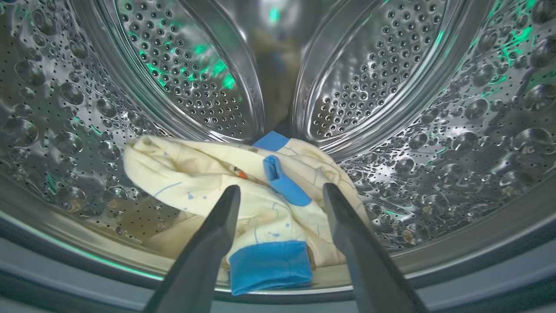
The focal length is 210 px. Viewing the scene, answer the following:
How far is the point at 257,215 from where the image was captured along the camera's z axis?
14.4 centimetres

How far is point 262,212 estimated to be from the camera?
0.467 ft

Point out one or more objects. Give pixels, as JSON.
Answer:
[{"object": "soft cream-yellow clothes", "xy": [195, 178]}]

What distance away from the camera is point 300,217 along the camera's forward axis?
0.140 meters
